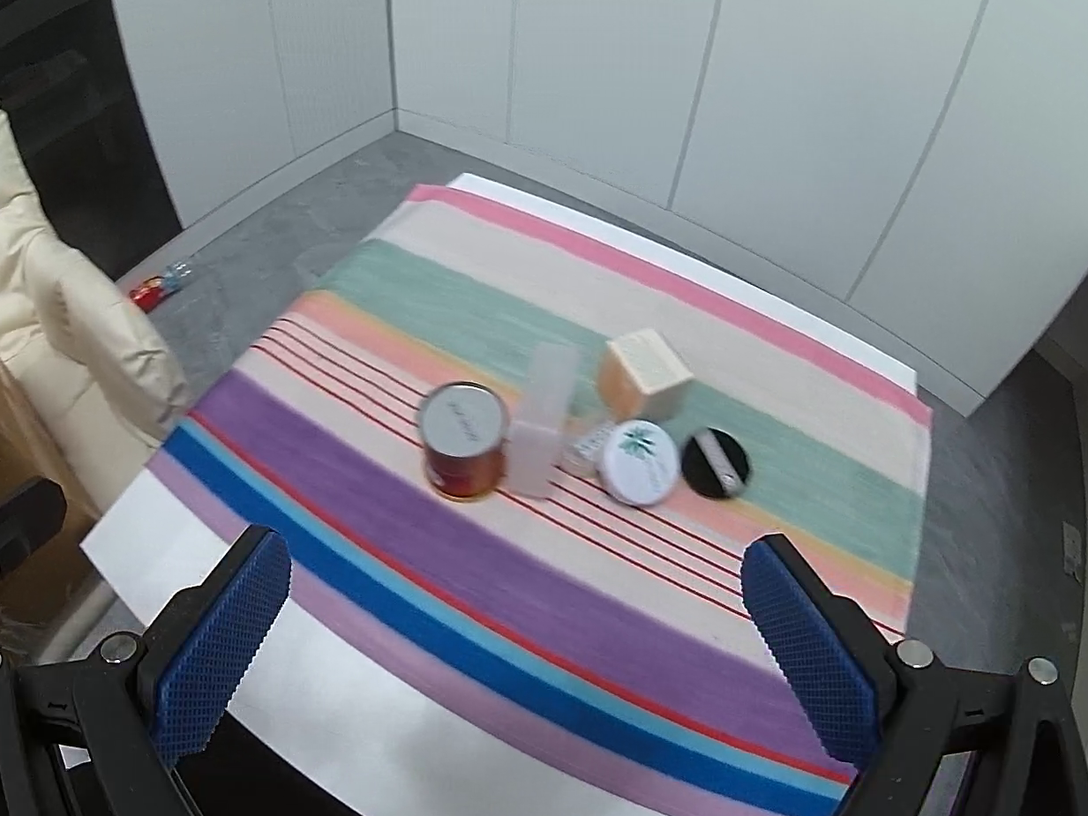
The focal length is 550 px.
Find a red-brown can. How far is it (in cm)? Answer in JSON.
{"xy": [464, 440], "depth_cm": 31.2}
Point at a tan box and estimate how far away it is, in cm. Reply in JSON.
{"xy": [648, 376], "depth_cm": 35.5}
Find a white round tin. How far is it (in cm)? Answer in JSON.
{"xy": [639, 462], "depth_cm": 34.4}
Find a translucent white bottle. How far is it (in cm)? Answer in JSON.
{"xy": [544, 431], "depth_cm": 29.7}
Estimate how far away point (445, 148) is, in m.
1.47
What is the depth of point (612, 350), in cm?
36.9
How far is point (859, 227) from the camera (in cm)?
90.4
